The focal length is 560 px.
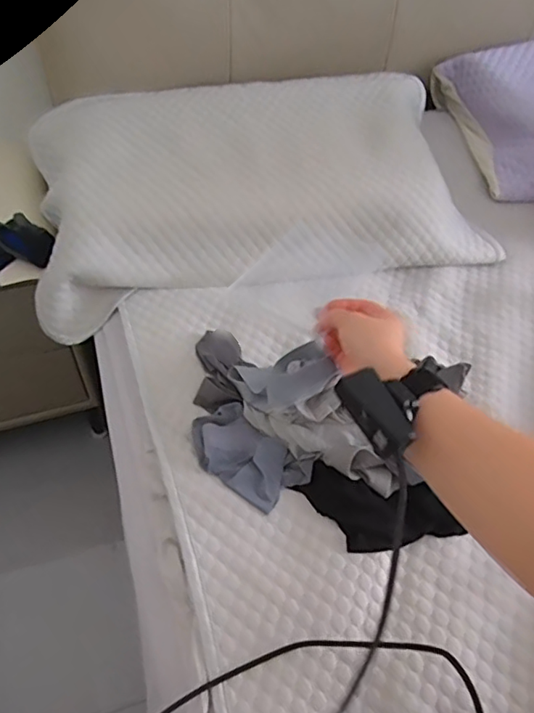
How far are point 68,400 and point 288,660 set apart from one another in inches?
28.97

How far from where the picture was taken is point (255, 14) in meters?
0.92

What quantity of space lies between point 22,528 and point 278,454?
783 mm

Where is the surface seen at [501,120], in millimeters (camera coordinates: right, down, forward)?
(430, -431, 1021)

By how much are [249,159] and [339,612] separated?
60.7cm

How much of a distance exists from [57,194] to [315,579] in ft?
2.01

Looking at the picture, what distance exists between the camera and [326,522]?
565 millimetres

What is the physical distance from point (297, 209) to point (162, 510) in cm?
45.0

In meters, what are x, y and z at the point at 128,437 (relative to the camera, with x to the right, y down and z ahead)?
(-0.159, 0.093, 0.640)

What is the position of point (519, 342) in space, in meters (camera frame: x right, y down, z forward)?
(0.337, -0.019, 0.742)

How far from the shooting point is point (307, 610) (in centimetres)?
51.3

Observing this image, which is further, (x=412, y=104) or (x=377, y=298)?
(x=412, y=104)

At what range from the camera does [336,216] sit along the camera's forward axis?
79.8 cm

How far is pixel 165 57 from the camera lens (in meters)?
0.96

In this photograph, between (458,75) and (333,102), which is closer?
(333,102)

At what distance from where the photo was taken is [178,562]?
0.54 meters

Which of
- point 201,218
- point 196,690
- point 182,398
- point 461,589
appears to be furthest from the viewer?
point 201,218

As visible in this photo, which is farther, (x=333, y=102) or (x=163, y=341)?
(x=333, y=102)

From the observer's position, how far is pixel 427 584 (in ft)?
1.75

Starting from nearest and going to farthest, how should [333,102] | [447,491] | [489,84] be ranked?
[447,491], [333,102], [489,84]

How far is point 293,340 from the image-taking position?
0.73 meters

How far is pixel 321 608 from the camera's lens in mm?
514

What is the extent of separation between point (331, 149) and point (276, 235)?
17.0 cm
